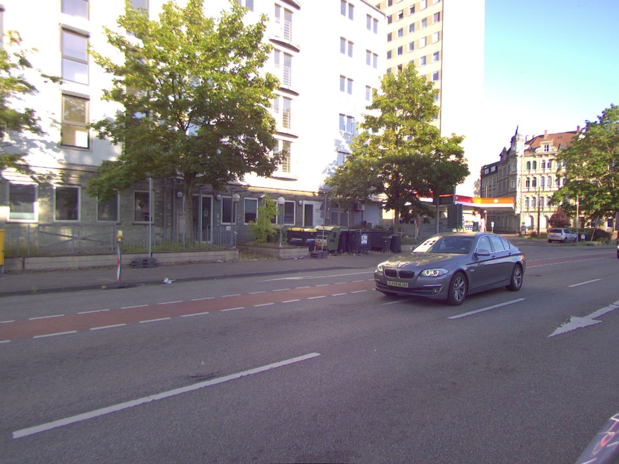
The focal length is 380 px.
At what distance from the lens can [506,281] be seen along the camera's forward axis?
9096 millimetres

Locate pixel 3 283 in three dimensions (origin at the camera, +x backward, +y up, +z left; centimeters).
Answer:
(-985, -126, 774)

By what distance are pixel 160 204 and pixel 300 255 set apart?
7.78 metres

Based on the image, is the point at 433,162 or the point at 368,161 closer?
the point at 433,162

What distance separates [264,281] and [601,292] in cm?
858

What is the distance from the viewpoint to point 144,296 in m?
8.54

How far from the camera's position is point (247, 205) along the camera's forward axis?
23.5 m

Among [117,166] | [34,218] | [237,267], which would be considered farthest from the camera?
[34,218]

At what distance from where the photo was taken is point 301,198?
26.0 m

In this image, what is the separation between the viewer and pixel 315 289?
31.3ft

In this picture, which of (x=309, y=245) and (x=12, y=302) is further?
(x=309, y=245)

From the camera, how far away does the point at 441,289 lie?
24.8 ft

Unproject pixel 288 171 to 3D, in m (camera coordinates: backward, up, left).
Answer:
(-25.24, 3.86, 1.40)

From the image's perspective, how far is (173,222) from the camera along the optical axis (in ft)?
66.2

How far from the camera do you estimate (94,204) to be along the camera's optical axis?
1777 centimetres

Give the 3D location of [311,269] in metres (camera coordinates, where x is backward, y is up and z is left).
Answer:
(-14.81, -1.40, -0.08)

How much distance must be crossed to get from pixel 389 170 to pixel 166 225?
12863mm

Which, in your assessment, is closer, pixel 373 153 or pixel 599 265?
pixel 599 265

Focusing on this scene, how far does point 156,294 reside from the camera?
29.6 ft

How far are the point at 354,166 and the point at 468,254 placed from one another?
14.4 m

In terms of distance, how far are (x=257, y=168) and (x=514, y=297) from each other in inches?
415

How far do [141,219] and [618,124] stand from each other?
55.2 metres

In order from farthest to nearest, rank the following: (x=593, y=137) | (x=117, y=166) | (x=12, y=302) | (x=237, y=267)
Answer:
(x=593, y=137) > (x=117, y=166) > (x=237, y=267) > (x=12, y=302)
